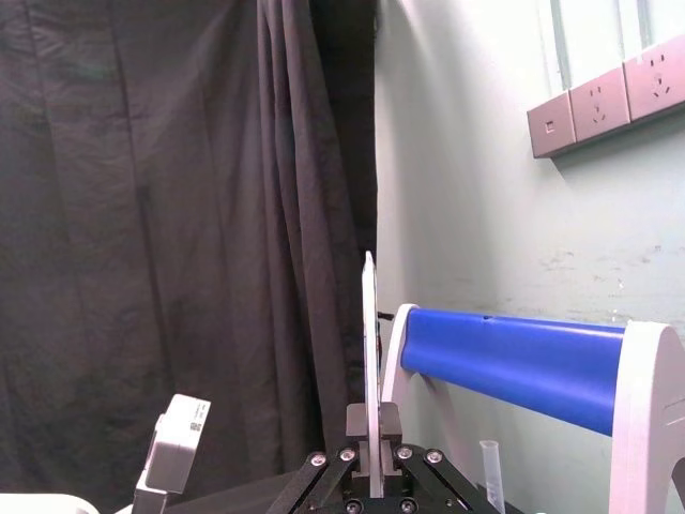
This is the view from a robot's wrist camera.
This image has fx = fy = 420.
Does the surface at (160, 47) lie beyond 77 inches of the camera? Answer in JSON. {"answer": false}
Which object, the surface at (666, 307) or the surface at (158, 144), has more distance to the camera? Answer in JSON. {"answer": "surface at (158, 144)"}
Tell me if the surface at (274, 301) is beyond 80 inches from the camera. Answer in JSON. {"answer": false}
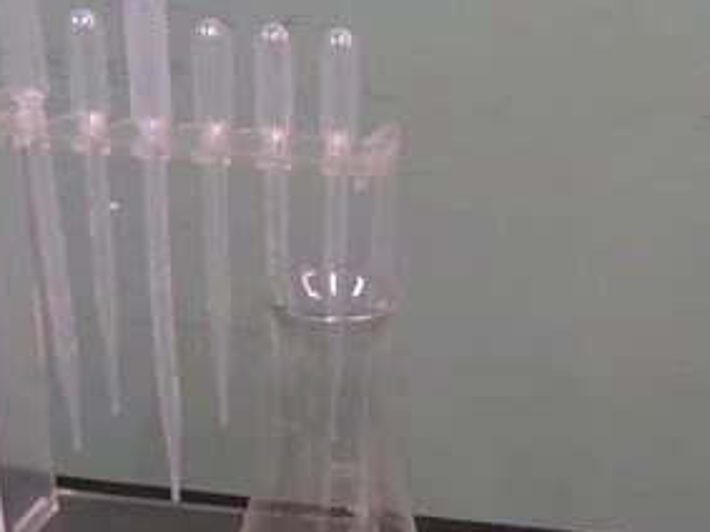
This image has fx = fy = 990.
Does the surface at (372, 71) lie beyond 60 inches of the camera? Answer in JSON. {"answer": false}
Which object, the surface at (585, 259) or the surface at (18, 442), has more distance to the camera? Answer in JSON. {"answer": "surface at (585, 259)"}
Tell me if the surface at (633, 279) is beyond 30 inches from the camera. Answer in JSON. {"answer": false}
